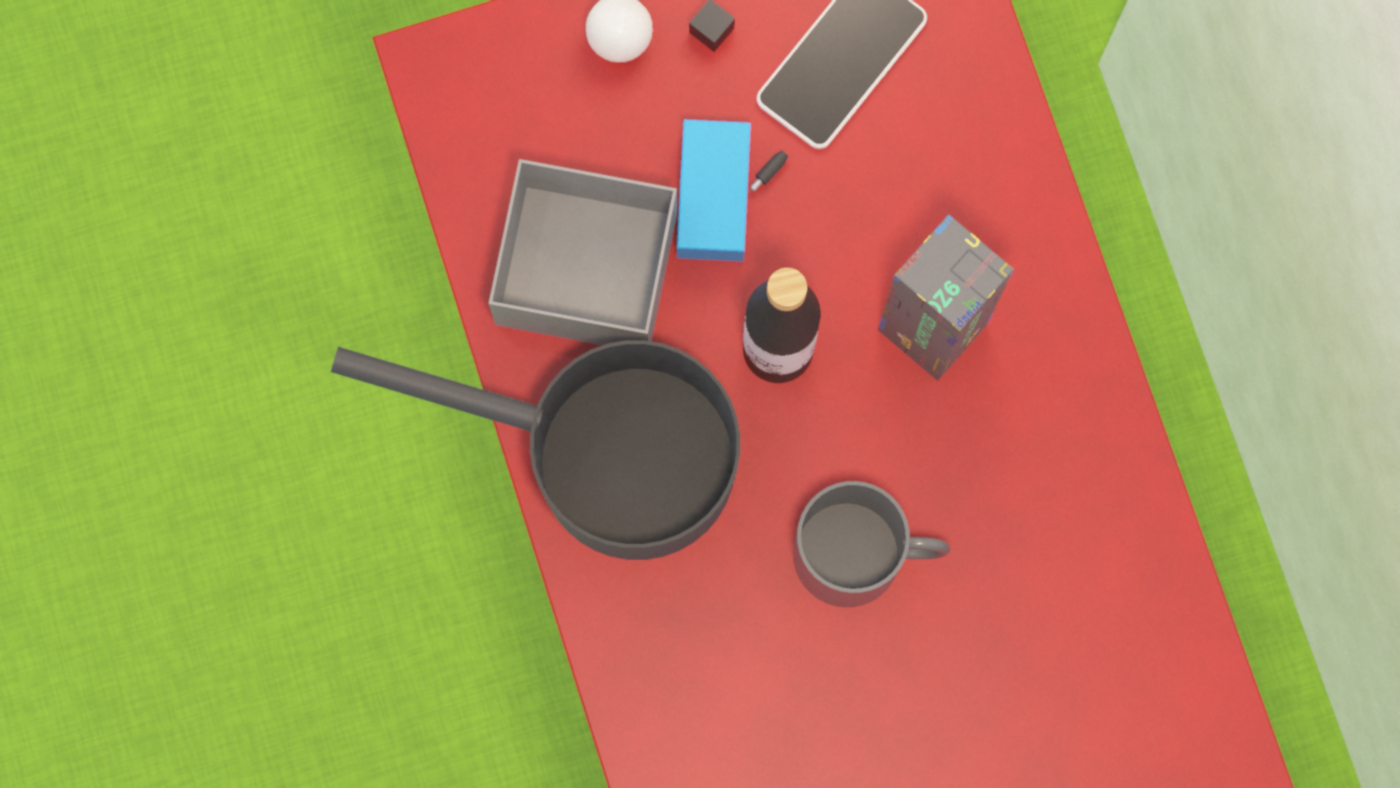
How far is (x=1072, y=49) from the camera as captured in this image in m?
3.39

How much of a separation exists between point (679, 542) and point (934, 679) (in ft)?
0.80

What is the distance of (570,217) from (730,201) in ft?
0.46

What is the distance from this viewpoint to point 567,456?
2394 millimetres

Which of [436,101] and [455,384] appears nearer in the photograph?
[455,384]

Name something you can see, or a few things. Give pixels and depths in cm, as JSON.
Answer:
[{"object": "ball", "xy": [619, 29], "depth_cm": 241.1}, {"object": "plug", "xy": [770, 169], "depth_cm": 243.3}]

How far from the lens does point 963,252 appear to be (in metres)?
2.22

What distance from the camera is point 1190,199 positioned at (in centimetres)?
316.5

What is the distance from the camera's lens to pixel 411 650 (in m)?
3.26

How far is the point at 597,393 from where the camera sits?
240.4cm

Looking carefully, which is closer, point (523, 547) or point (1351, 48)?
point (1351, 48)

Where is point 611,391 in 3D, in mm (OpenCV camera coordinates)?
(-74, -2, 2405)

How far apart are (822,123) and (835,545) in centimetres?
36.3

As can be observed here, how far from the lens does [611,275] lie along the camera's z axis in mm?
2425

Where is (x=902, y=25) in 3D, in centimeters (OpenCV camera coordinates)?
(17.4, -31.7, 246.2)

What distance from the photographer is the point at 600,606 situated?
7.791 feet

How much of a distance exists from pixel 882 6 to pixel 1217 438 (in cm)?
102.5

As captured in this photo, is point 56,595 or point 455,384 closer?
point 455,384
